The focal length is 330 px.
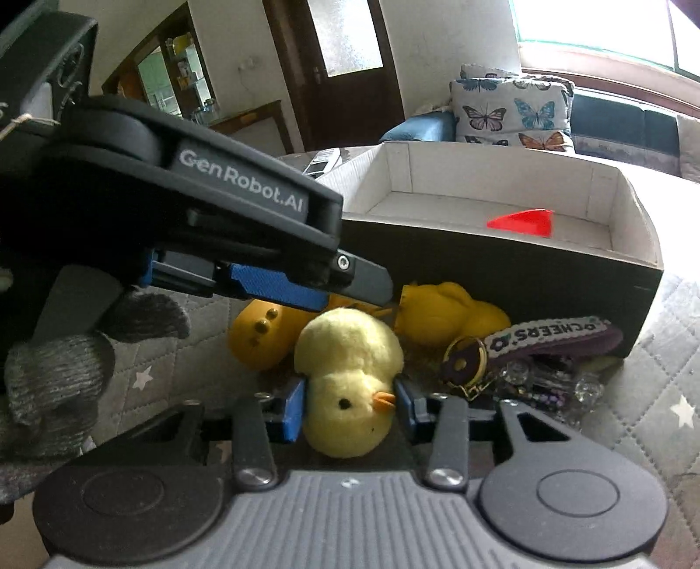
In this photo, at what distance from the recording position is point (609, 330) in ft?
0.43

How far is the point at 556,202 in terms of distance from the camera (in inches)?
11.07

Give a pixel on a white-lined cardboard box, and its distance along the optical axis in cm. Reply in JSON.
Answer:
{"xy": [504, 267], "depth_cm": 17.0}

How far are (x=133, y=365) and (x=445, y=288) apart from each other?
281 millimetres

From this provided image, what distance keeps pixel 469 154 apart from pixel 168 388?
36.7cm

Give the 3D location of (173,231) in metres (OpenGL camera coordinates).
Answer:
(-0.047, 0.019, -0.077)

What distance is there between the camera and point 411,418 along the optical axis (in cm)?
9.4

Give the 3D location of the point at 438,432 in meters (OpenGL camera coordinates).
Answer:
(0.022, -0.032, -0.074)

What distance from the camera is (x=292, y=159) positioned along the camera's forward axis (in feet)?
2.27

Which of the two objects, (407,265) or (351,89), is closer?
(407,265)

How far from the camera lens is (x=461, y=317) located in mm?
174

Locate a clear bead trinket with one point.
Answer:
(547, 384)

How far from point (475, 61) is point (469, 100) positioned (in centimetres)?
41.5

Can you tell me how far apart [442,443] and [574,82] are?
234.2cm

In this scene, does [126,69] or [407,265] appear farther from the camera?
[126,69]

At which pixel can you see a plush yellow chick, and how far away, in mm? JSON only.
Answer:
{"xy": [351, 377], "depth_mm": 126}

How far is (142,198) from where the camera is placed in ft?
0.20

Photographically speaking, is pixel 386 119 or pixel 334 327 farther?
pixel 386 119

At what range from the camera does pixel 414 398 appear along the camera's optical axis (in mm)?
101

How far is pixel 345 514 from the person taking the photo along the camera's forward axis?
47 mm
